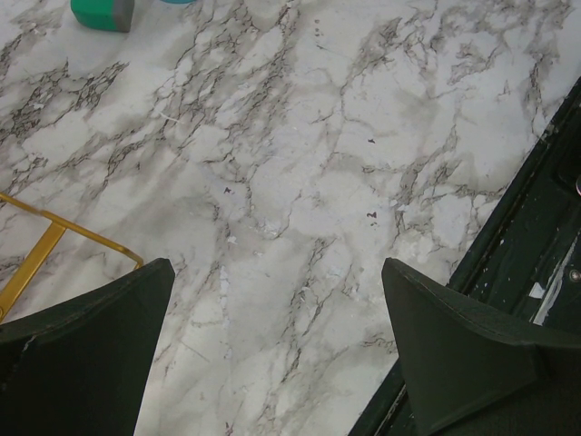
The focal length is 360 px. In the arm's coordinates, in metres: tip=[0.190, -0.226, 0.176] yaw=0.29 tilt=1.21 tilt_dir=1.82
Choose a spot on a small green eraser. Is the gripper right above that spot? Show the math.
Small green eraser: pixel (95, 14)
Where the gripper would land: (264, 307)
Gap right in the picture ≈ -0.174 m
Gap up in the picture ≈ 0.274 m
Picture right, in the arm's axes = (cos(yaw), sin(yaw)) = (cos(0.29), sin(0.29)) = (0.958, 0.286)
Picture up, in the arm's axes = (-sin(yaw), cos(yaw)) = (-0.286, 0.958)
Move = gap right × picture right + gap up × picture up = -0.174 × (0.958, 0.286) + 0.274 × (-0.286, 0.958) = (-0.245, 0.213) m
New position = tip + move = (0.190, -0.226) + (-0.245, 0.213) = (-0.055, -0.013) m
Length of the move = √((-0.245)² + 0.213²) = 0.325 m
Lined up (within 0.02 m)? 0.325 ≥ 0.02, so no
